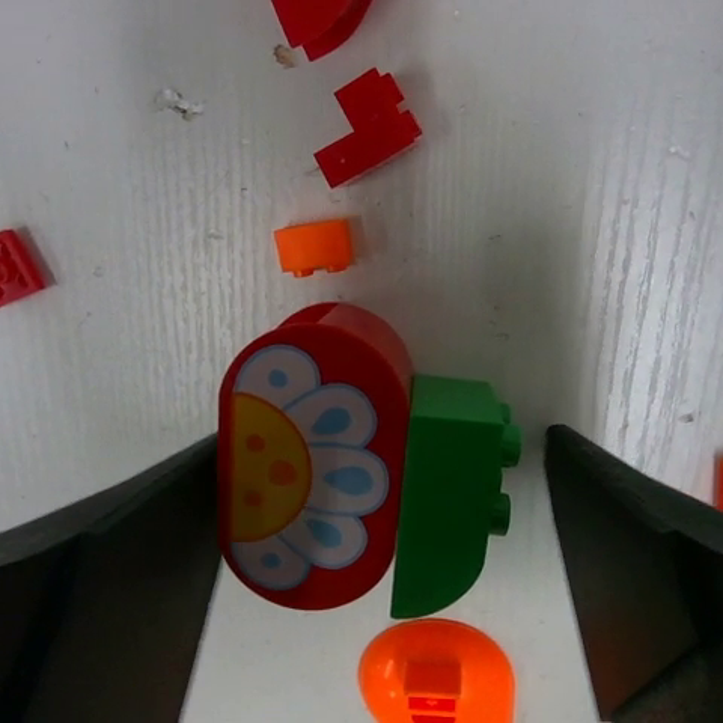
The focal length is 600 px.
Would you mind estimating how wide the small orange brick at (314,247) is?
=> That'd be about 1.1 cm.
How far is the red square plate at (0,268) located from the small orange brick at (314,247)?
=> Roughly 8.2 cm.
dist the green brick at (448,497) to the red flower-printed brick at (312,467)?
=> Looks like 2.8 cm.
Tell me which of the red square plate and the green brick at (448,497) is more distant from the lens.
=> The red square plate, by depth.
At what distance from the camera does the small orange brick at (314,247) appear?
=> I'd estimate 13.5 cm.
